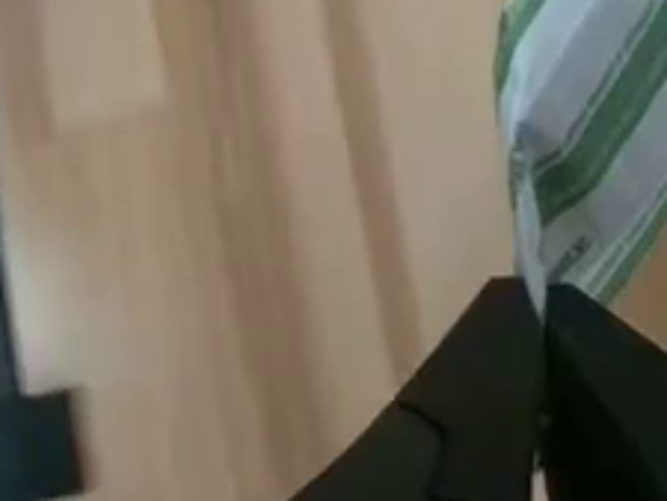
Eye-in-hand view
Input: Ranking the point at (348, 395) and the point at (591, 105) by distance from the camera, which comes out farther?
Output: point at (348, 395)
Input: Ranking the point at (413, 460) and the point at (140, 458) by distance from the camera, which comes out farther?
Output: point at (140, 458)
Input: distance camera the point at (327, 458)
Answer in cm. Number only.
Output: 22.0
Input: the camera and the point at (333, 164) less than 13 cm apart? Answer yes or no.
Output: No
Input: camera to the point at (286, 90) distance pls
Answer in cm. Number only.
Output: 22.4
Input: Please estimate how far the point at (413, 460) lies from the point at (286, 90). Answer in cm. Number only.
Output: 16.6
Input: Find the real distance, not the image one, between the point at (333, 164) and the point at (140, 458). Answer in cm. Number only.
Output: 8.5
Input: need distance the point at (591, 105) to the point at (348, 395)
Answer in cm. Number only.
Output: 12.4
